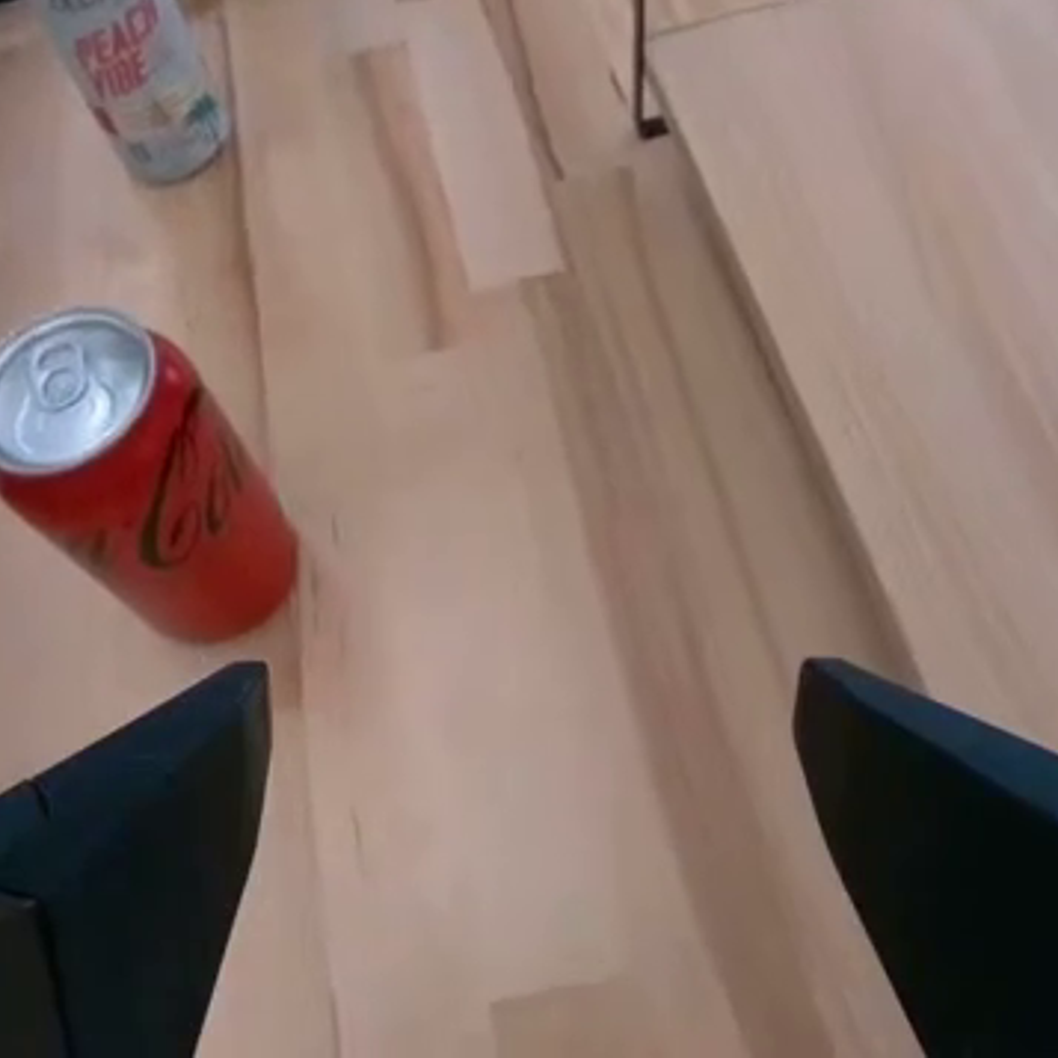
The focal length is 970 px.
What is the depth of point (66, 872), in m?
0.062
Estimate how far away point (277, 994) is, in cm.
29.7
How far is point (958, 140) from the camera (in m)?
0.348
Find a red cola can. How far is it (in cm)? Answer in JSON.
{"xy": [120, 463], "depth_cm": 25.3}
